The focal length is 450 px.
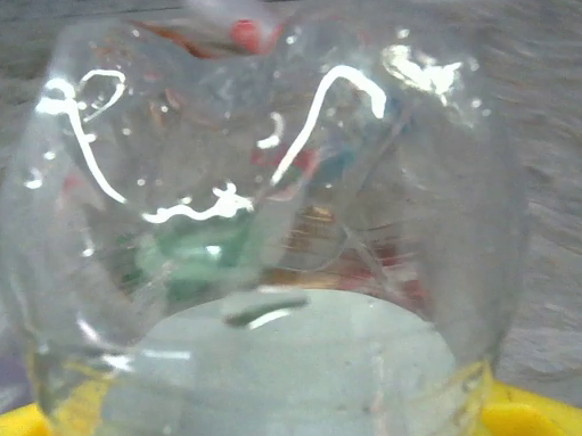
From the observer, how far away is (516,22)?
43.7 centimetres

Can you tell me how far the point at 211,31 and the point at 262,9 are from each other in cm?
10.5

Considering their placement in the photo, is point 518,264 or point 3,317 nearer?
point 518,264

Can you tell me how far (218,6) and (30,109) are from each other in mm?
326

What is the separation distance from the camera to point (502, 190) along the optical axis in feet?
1.330

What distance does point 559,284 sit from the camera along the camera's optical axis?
376 mm

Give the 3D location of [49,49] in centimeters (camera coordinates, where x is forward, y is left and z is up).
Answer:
(63.4, 35.0, 24.4)

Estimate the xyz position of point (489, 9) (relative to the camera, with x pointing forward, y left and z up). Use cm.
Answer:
(44.8, -20.0, 21.1)

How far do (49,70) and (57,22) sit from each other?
8.1 centimetres

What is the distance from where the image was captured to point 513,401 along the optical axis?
0.237 ft

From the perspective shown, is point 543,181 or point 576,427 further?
point 543,181

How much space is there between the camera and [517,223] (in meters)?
0.396

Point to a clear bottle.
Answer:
[261, 239]

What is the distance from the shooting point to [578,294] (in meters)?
0.370

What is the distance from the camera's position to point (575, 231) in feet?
1.250

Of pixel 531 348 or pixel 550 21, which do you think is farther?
pixel 550 21

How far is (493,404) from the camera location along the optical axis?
0.072 m

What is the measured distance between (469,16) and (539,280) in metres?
0.271
